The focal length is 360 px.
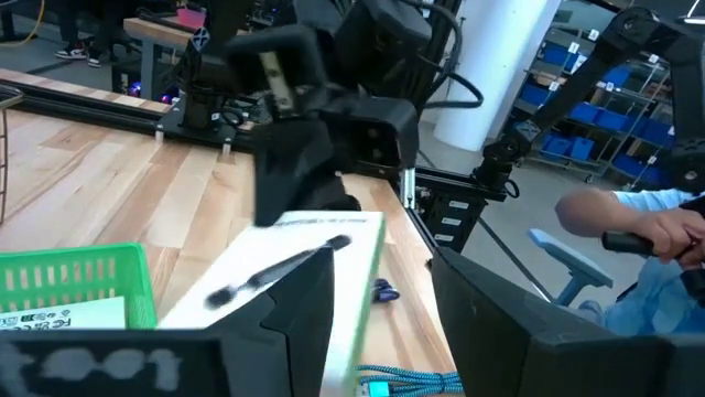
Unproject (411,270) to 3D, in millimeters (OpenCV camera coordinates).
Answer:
(73, 88, 460)

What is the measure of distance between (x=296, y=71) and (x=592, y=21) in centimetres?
524.3

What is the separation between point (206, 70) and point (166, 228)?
0.892 feet

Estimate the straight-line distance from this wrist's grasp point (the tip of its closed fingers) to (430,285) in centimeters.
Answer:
35.4

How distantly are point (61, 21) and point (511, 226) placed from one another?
4477 mm

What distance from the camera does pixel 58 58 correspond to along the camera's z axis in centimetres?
320.4

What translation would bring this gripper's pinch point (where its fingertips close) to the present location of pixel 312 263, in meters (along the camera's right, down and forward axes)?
(-0.021, -0.004, -0.018)

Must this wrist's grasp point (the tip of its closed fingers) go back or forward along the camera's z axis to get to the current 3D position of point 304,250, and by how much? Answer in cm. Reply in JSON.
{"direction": "forward", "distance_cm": 8.3}

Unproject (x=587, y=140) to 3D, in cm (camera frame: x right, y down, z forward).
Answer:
(294.8, -78.1, 448.2)

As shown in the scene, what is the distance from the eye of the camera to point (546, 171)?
212.85 inches

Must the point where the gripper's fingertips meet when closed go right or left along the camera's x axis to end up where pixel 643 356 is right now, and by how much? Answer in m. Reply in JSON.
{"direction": "right", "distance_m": 0.022}

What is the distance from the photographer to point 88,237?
34.8 centimetres

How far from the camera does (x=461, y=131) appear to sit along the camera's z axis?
4.292 meters

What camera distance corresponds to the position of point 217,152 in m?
0.609

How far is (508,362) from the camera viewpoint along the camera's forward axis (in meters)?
0.066

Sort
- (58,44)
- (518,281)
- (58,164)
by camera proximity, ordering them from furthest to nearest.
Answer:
(58,44) > (518,281) > (58,164)

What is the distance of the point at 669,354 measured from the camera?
37 millimetres

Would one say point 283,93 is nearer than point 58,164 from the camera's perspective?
Yes

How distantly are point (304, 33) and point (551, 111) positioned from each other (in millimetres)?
563

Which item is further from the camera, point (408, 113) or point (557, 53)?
point (557, 53)

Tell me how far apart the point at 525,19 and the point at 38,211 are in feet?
14.474

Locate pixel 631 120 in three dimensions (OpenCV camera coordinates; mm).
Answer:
(3388, -997, 4321)

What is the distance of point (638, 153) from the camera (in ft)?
14.777

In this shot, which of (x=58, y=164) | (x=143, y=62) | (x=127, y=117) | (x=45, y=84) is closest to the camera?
(x=58, y=164)

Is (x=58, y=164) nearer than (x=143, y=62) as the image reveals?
Yes

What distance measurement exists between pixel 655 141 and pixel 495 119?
2042 millimetres

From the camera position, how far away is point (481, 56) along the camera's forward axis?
3.921m
